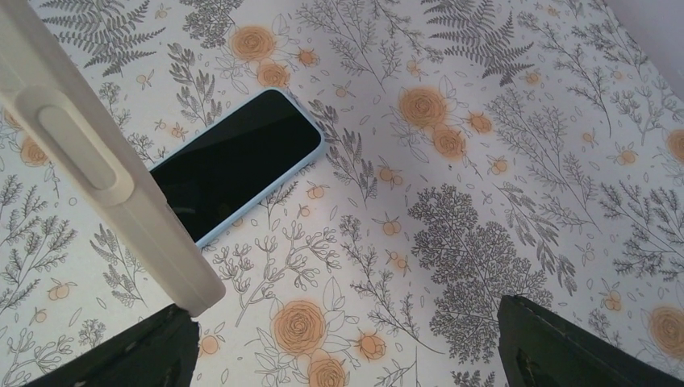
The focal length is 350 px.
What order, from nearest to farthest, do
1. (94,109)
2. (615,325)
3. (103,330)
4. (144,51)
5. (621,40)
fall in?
1. (94,109)
2. (103,330)
3. (615,325)
4. (144,51)
5. (621,40)

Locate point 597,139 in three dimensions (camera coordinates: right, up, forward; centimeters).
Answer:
(24.5, 5.5, 33.1)

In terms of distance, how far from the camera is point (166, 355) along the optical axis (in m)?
0.082

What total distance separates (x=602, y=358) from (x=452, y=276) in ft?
0.743

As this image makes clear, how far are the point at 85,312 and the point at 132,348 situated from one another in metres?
0.236

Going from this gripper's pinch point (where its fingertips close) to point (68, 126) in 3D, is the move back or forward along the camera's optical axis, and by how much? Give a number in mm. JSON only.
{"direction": "back", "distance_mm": 25}

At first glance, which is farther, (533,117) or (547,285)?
(533,117)

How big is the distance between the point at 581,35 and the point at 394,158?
26.1 centimetres

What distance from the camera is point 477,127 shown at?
12.72 inches

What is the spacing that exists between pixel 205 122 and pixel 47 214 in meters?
0.139

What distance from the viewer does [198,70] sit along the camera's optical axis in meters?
0.314

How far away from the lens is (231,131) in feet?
0.942

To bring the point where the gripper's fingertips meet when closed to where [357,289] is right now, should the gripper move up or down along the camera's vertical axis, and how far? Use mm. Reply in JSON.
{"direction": "down", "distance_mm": 38}

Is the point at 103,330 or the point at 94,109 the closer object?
the point at 94,109

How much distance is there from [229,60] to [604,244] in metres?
0.375

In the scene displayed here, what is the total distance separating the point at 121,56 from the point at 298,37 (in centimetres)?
16.3

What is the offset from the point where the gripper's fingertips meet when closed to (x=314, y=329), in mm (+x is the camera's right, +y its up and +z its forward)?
(-24, -66, 164)

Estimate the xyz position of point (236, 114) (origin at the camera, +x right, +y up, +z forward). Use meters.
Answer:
(-0.090, 0.070, 0.292)

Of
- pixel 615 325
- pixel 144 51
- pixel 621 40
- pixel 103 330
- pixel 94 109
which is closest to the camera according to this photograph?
pixel 94 109

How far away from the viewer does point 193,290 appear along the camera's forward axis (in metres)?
0.090

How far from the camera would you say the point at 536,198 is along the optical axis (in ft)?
1.008

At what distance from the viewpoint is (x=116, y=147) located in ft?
0.254

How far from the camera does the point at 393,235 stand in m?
0.286

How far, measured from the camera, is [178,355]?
87mm

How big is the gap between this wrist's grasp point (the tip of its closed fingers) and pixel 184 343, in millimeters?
44

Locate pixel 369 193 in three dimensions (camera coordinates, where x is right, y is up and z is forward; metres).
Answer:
(0.022, 0.003, 0.295)

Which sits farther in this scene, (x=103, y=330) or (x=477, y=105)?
(x=477, y=105)
